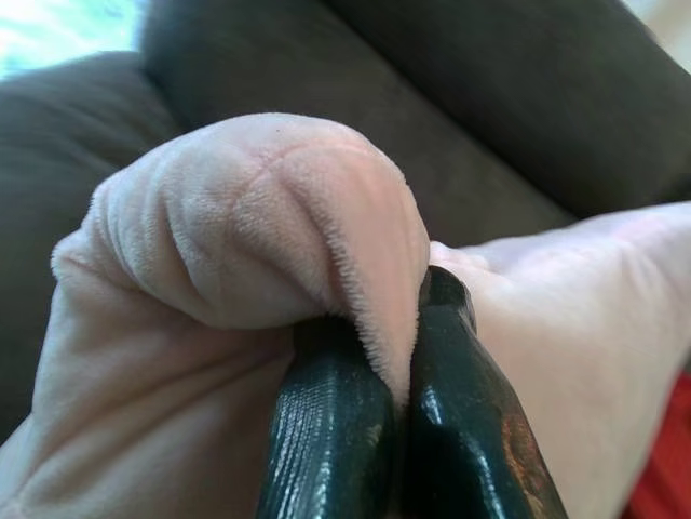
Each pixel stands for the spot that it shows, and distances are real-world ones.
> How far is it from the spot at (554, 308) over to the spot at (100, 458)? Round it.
about 13 cm
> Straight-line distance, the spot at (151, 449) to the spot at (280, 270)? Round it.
about 6 cm
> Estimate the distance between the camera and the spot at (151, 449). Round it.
about 9 cm
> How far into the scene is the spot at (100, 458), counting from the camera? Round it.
about 9 cm
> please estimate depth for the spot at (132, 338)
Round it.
about 9 cm
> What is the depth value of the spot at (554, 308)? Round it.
about 14 cm
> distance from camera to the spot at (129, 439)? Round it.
about 9 cm
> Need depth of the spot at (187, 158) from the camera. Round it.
about 7 cm
